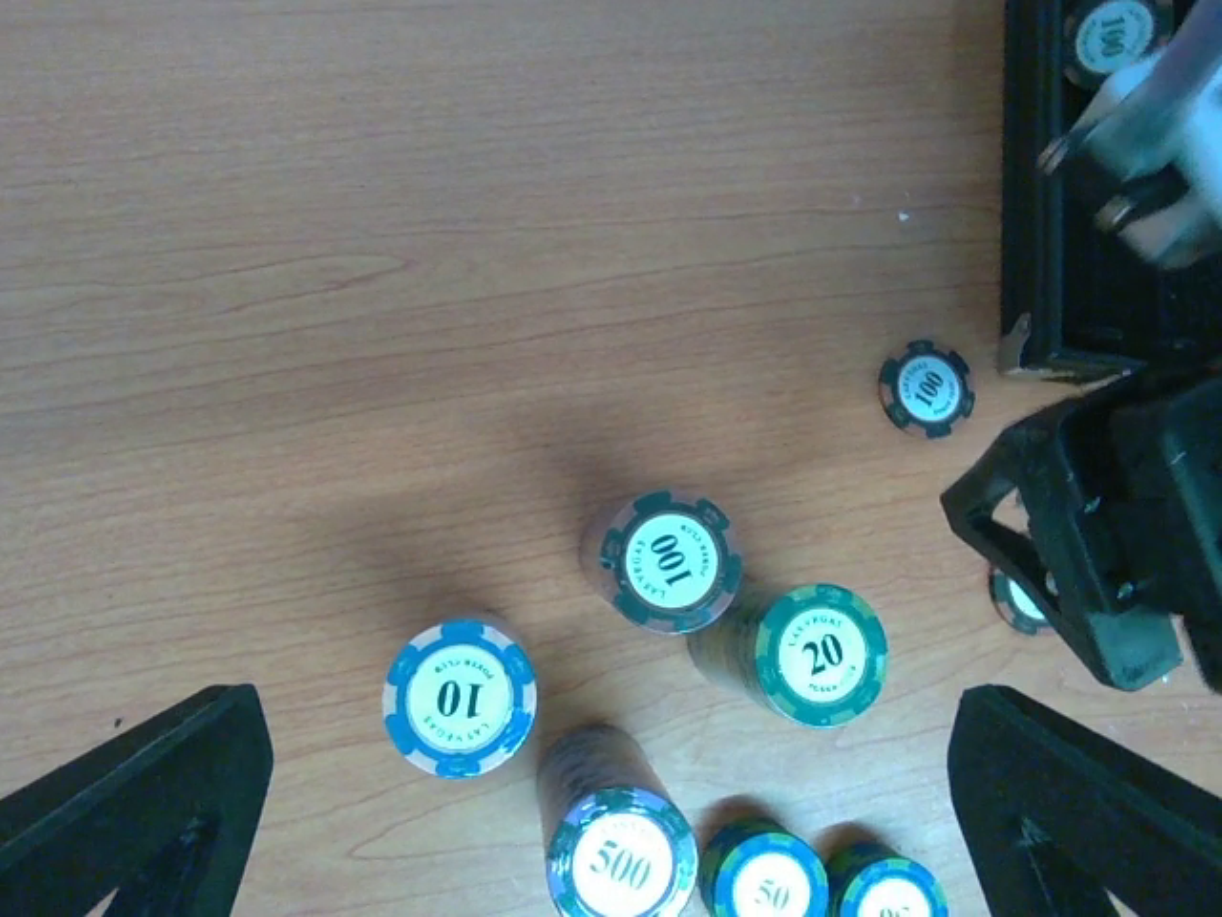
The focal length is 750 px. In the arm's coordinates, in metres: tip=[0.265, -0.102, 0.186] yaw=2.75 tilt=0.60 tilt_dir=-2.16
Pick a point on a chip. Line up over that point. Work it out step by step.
Chip: at (461, 692)
Spot straight below the gripper: (544, 632)
Gap right in the image ≈ -0.025 m
Gap up in the image ≈ -0.010 m
Image right, in the arm's axes = (cos(yaw), sin(yaw)) = (cos(2.75), sin(2.75)) = (-0.924, 0.382)
Image up, in the arm's axes = (-sin(yaw), cos(yaw)) = (-0.382, -0.924)
Move = gap right * image right + gap up * image up = -0.025 * (-0.924, 0.382) + (-0.010) * (-0.382, -0.924) = (0.027, 0.000) m
Goal = tip + move = (0.265, -0.102) + (0.027, 0.000) = (0.292, -0.102) m
Length of the move = sqrt(0.027^2 + 0.000^2) = 0.027 m
Lined up before the move (within 0.02 m)? 0.027 >= 0.02, so no
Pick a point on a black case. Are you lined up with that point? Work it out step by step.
Black case: at (1110, 314)
Spot straight below the gripper: (544, 632)
Gap right in the image ≈ 0.224 m
Gap up in the image ≈ 0.124 m
Image right, in the arm's axes = (cos(yaw), sin(yaw)) = (cos(2.75), sin(2.75)) = (-0.924, 0.382)
Image up, in the arm's axes = (-sin(yaw), cos(yaw)) = (-0.382, -0.924)
Move = gap right * image right + gap up * image up = 0.224 * (-0.924, 0.382) + 0.124 * (-0.382, -0.924) = (-0.254, -0.029) m
Goal = tip + move = (0.265, -0.102) + (-0.254, -0.029) = (0.011, -0.131) m
Length of the move = sqrt((-0.254)^2 + (-0.029)^2) = 0.256 m
Lined up (within 0.02 m)? 0.256 >= 0.02, so no
